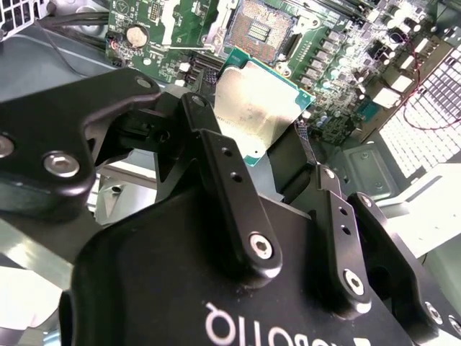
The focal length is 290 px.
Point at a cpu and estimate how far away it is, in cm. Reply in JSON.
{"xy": [253, 107], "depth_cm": 15.2}
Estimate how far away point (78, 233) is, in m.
0.068
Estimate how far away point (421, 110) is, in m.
0.273
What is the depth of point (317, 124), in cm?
35.1
